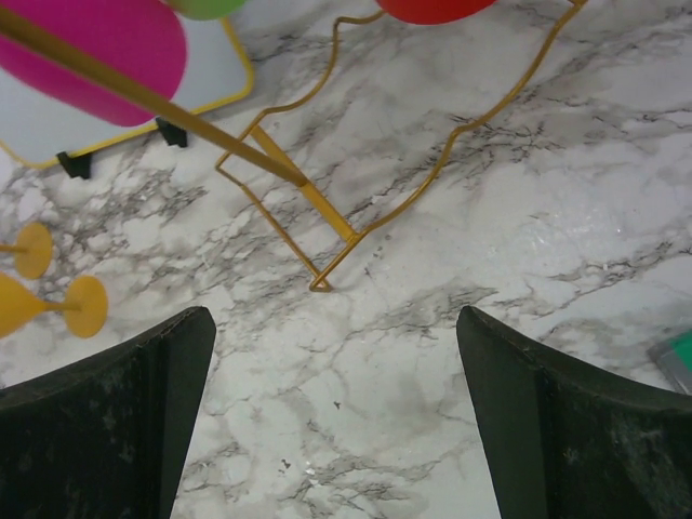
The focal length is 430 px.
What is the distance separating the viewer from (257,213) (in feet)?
1.405

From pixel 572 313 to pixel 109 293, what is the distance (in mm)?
483

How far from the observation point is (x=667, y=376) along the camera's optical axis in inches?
11.52

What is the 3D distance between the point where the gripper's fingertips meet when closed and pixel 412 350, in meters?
0.227

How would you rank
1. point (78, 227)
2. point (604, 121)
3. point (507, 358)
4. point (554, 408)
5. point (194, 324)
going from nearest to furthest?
1. point (554, 408)
2. point (507, 358)
3. point (194, 324)
4. point (604, 121)
5. point (78, 227)

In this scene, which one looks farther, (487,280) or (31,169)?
(31,169)

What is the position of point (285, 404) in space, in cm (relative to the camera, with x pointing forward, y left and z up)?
(40.0, 6.0, -13.5)

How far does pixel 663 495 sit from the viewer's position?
0.181 ft

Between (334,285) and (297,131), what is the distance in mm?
158

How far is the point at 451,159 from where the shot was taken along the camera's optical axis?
1.186ft

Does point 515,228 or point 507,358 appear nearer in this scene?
point 507,358

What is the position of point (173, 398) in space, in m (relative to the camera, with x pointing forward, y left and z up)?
(0.115, 0.048, -0.037)

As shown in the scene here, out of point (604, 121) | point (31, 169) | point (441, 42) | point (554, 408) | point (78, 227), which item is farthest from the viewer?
point (31, 169)

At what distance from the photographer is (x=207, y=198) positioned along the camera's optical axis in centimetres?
45.2

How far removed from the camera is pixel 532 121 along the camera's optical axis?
34.0 centimetres

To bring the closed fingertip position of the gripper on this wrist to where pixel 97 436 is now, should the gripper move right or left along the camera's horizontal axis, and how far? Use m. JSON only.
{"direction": "left", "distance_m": 0.044}

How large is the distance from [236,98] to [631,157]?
0.348 metres

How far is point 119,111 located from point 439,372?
29.6cm

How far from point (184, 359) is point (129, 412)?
0.098 feet

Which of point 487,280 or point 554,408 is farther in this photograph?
point 487,280

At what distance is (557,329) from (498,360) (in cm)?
24.7

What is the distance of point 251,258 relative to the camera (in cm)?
42.6

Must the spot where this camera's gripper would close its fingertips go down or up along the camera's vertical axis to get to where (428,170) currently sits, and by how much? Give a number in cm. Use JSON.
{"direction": "up", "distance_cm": 10.0}

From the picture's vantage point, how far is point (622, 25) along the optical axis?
0.322 metres

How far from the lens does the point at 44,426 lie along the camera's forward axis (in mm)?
68

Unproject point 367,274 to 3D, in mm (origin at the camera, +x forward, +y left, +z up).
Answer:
(381, -16, -10)

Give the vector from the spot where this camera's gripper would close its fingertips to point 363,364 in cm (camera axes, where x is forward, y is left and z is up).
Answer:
(22.6, -1.9, -7.1)
